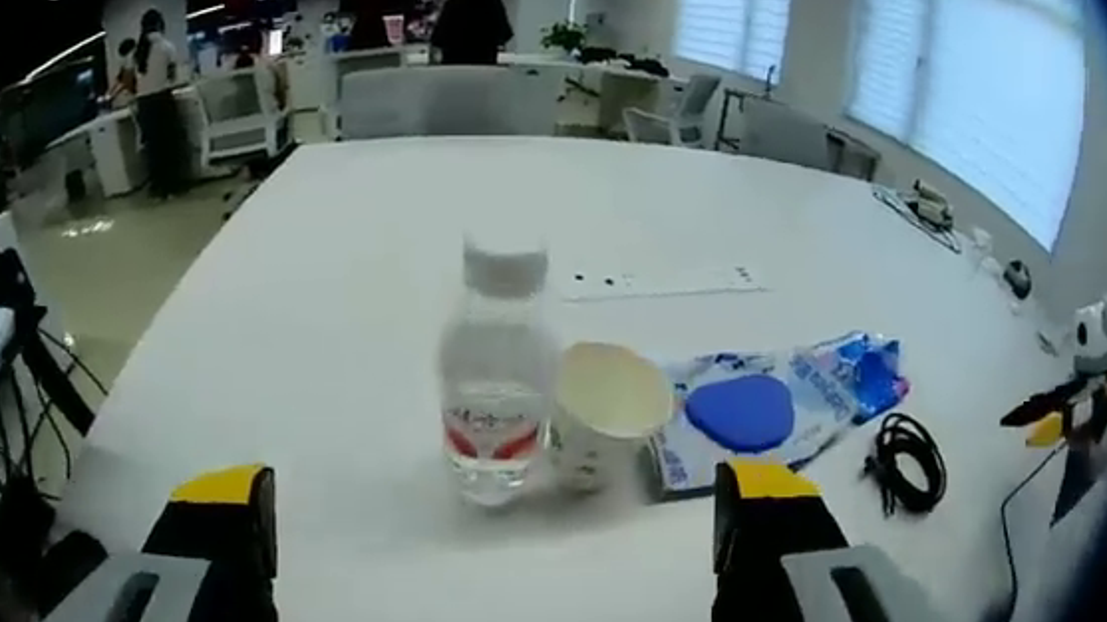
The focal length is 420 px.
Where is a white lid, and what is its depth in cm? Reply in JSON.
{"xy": [507, 265], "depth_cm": 14.7}
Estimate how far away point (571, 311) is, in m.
0.405
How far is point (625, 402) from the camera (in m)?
0.211
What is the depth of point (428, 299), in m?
0.412
